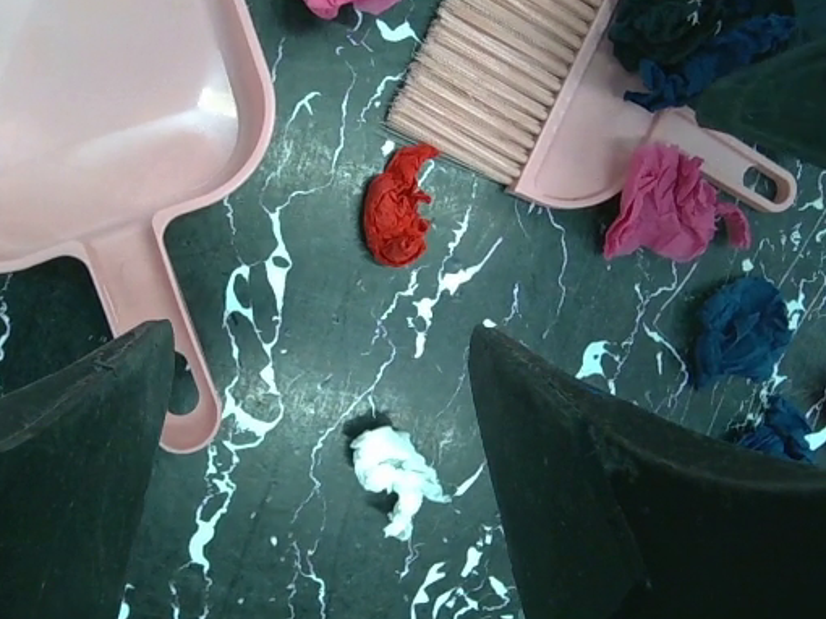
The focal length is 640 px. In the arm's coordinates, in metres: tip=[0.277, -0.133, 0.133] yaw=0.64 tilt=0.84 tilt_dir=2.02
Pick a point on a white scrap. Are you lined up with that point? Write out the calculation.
White scrap: at (392, 469)
Spot straight below the gripper: (264, 291)
Offset right in the picture ≈ 0.053 m
Offset up in the picture ≈ -0.076 m
Picture right, in the arm's axes = (cos(yaw), sin(yaw)) = (cos(0.64), sin(0.64)) = (0.802, 0.597)
Picture up, in the arm's axes = (-sin(yaw), cos(yaw)) = (-0.597, 0.802)
Move = offset right · picture right + offset up · picture up = 0.053 · (0.802, 0.597) + (-0.076) · (-0.597, 0.802) = (0.088, -0.029) m
Goal = tip + move = (0.277, -0.133) + (0.088, -0.029) = (0.365, -0.162) m
Length of the move = √(0.088² + (-0.029)²) = 0.093 m
Lined up (within 0.02 m)? 0.093 ≥ 0.02, so no
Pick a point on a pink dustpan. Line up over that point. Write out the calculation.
Pink dustpan: at (49, 98)
Spot straight below the gripper: (264, 291)
Offset right in the picture ≈ -0.083 m
Offset up in the picture ≈ 0.074 m
Picture right, in the arm's axes = (cos(yaw), sin(yaw)) = (cos(0.64), sin(0.64)) = (0.802, 0.597)
Picture up, in the arm's axes = (-sin(yaw), cos(yaw)) = (-0.597, 0.802)
Move = offset right · picture right + offset up · picture up = -0.083 · (0.802, 0.597) + 0.074 · (-0.597, 0.802) = (-0.111, 0.010) m
Goal = tip + move = (0.277, -0.133) + (-0.111, 0.010) = (0.166, -0.123) m
Length of the move = √((-0.111)² + 0.010²) = 0.111 m
Lined up already (within 0.02 m)? 0.111 ≥ 0.02, so no
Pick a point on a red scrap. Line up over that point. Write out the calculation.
Red scrap: at (397, 200)
Spot straight below the gripper: (264, 291)
Offset right in the picture ≈ 0.052 m
Offset up in the picture ≈ 0.038 m
Picture right, in the arm's axes = (cos(yaw), sin(yaw)) = (cos(0.64), sin(0.64)) = (0.802, 0.597)
Picture up, in the arm's axes = (-sin(yaw), cos(yaw)) = (-0.597, 0.802)
Move = offset right · picture right + offset up · picture up = 0.052 · (0.802, 0.597) + 0.038 · (-0.597, 0.802) = (0.019, 0.062) m
Goal = tip + move = (0.277, -0.133) + (0.019, 0.062) = (0.296, -0.071) m
Length of the move = √(0.019² + 0.062²) = 0.065 m
Lined up already (within 0.02 m)? 0.065 ≥ 0.02, so no
